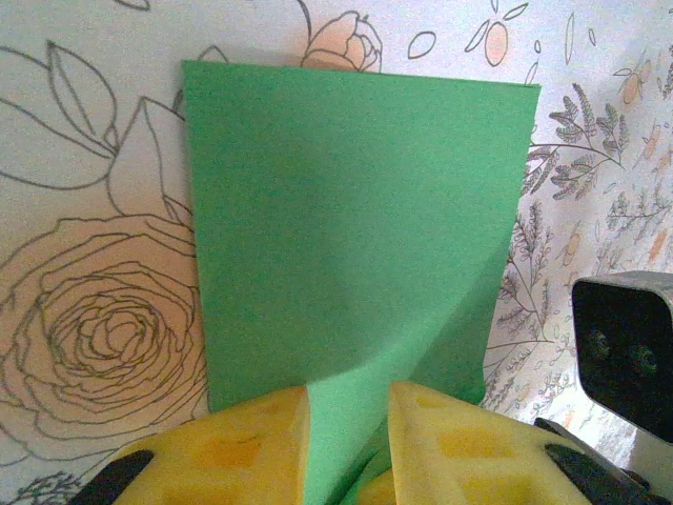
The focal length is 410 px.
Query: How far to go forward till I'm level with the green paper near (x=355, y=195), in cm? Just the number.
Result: 1.0
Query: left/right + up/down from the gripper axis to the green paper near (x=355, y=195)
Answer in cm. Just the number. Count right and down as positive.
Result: (0.1, -4.6)
